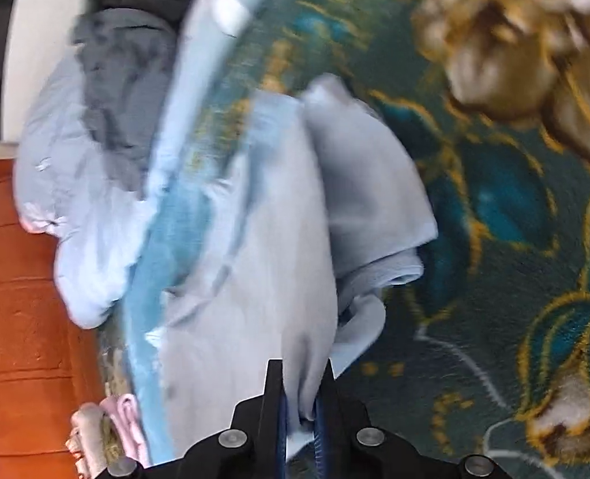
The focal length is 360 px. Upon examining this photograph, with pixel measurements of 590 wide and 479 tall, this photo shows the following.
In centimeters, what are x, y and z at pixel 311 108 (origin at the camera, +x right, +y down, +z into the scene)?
(1.0, -7.9, 20.3)

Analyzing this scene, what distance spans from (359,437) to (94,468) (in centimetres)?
76.6

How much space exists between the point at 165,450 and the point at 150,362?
0.164 meters

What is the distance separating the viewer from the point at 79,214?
64.8 centimetres

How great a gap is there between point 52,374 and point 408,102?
1320 mm

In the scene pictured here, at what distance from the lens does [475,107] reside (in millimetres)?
137

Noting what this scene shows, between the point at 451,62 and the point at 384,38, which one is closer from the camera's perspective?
the point at 451,62

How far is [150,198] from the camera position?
48.5 centimetres

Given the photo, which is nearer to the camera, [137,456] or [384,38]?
[384,38]

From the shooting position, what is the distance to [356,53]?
0.199m

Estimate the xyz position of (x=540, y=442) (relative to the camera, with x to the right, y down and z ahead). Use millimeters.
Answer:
(100, 78, 99)

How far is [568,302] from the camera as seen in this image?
102mm

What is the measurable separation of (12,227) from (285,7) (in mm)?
1451

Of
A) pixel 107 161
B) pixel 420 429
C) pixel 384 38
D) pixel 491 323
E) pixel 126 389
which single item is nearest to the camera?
pixel 491 323

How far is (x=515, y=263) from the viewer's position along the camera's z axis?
0.122 m

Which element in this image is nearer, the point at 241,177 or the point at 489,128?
the point at 489,128

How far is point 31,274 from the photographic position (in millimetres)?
1093

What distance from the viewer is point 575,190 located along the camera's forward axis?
101mm

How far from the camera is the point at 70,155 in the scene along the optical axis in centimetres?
79.0

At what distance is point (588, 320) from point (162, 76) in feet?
1.388

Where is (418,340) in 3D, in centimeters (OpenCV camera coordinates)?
(5.9, 4.7, 15.7)

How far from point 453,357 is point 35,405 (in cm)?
130.5

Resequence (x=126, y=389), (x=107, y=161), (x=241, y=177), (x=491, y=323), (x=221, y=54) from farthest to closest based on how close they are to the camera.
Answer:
1. (x=126, y=389)
2. (x=107, y=161)
3. (x=221, y=54)
4. (x=241, y=177)
5. (x=491, y=323)
